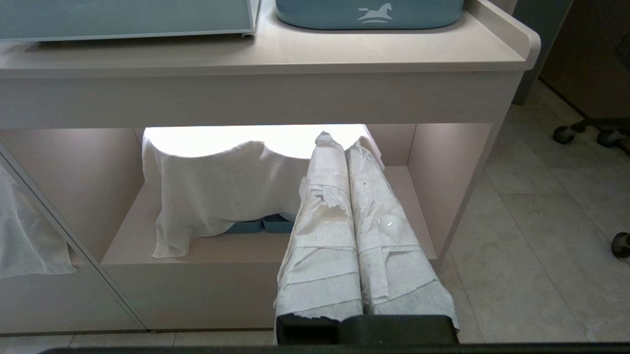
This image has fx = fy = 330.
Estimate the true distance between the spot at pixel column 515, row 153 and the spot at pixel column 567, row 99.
Around 829mm, point to point.
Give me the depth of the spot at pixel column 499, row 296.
Roughly 1163mm from the viewpoint.
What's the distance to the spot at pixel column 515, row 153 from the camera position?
Roughly 1698mm.
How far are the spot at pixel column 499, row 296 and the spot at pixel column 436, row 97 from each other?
approx 972mm
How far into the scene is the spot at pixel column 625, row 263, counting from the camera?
It's about 1275mm away.
